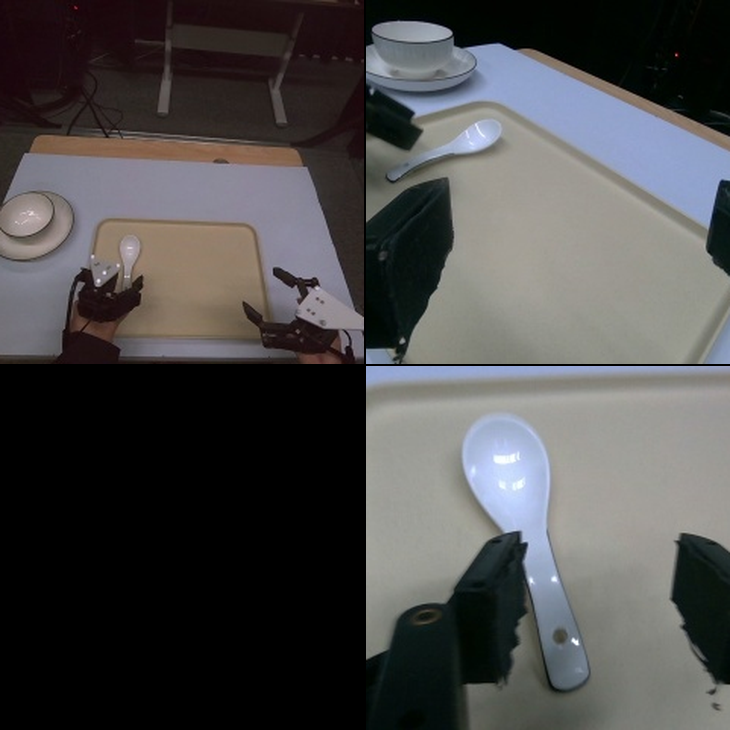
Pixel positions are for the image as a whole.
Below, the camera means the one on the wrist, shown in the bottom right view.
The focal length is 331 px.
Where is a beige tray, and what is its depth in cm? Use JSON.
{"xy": [703, 463], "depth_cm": 22.0}
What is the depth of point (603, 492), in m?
0.191
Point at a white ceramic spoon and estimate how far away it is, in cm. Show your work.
Location: (509, 472)
Opposite edges: (486, 416), (588, 670)
Size in pixels = √((588 - 486)² + (670 - 416)²) = 274 px
True size ≈ 13.4 cm
Distance from the camera = focal length · true size / size in pixels = 331 · 13.4 / 274 = 16.2 cm
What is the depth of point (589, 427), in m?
0.218
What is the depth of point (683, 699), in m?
0.139
